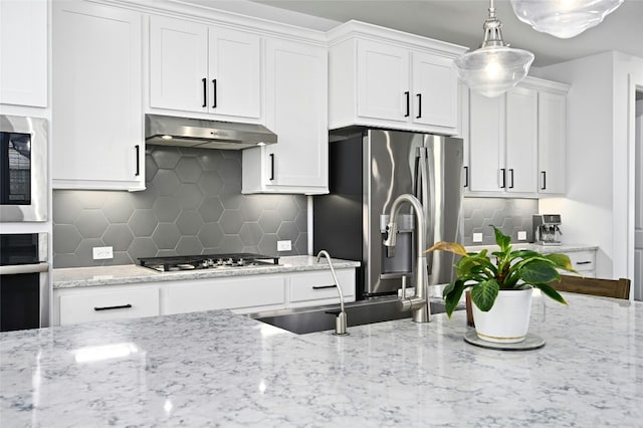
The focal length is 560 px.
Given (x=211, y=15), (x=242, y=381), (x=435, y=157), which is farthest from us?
(x=435, y=157)

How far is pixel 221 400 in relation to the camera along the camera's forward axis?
1020 mm

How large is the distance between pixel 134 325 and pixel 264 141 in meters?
2.03

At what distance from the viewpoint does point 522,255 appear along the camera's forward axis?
4.71ft

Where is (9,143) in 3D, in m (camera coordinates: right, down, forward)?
(-1.44, -0.33, 2.58)

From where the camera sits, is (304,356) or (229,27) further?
(229,27)

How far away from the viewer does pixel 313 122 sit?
3951 mm

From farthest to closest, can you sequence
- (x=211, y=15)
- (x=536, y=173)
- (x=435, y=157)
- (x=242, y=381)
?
(x=536, y=173) > (x=435, y=157) > (x=211, y=15) > (x=242, y=381)

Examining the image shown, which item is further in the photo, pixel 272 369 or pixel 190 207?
pixel 190 207

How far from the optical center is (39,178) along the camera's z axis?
263 centimetres

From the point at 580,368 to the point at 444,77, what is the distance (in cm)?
336

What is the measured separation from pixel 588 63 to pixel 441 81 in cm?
210

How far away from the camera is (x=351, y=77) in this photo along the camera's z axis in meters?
3.86

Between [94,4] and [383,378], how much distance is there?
9.30 feet

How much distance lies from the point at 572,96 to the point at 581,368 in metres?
4.97

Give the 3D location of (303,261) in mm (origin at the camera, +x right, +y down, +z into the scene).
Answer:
(-121, 329, 3871)

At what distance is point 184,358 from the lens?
51.6 inches

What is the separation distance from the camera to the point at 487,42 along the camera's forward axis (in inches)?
84.4

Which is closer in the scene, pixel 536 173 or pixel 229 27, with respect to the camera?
pixel 229 27

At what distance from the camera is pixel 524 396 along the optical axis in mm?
1072

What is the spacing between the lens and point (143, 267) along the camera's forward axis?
3.38 metres

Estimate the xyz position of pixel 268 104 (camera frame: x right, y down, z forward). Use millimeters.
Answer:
(-352, -728, 3744)

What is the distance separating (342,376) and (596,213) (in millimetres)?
4922
